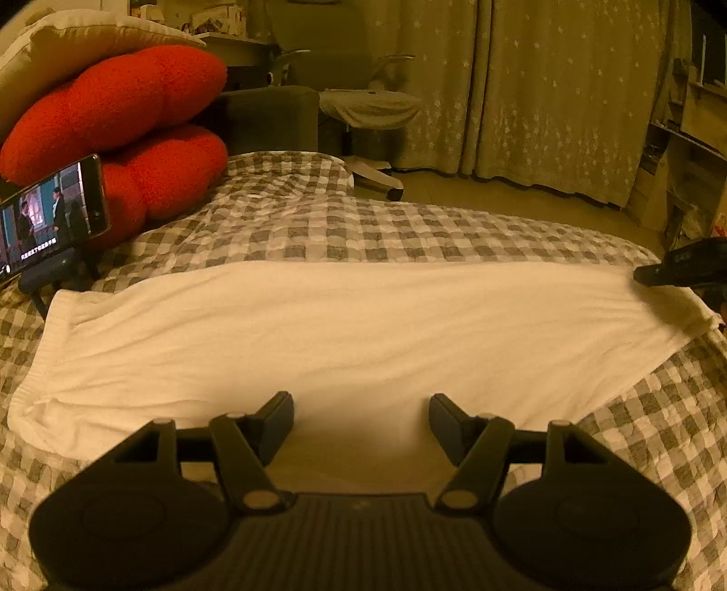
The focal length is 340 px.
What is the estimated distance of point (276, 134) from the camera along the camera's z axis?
0.505 m

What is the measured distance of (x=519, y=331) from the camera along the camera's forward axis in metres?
0.207

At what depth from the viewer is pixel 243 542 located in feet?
0.154

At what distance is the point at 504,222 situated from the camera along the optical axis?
0.357 meters

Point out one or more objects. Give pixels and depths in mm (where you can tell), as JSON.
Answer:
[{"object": "checked bedspread", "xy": [409, 232], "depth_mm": 316}, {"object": "red cushions", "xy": [118, 132], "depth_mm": 267}, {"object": "phone", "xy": [50, 214]}]

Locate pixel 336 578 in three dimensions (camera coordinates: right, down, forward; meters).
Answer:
(-0.003, 0.038, 0.040)

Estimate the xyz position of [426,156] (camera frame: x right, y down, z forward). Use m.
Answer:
(0.353, -0.877, 1.635)

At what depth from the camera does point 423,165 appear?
1.671 m

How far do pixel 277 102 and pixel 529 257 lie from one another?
1.526 ft

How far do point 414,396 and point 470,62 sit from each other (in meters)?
1.774

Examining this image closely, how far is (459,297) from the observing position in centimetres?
22.8

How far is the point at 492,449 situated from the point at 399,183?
4.605 ft

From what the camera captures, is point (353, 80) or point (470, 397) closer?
point (470, 397)

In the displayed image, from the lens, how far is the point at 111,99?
0.745ft

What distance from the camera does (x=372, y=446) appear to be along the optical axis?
0.499 ft

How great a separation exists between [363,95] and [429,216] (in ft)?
3.354

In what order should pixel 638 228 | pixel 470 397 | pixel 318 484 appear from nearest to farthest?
pixel 318 484
pixel 470 397
pixel 638 228

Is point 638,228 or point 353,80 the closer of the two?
point 353,80
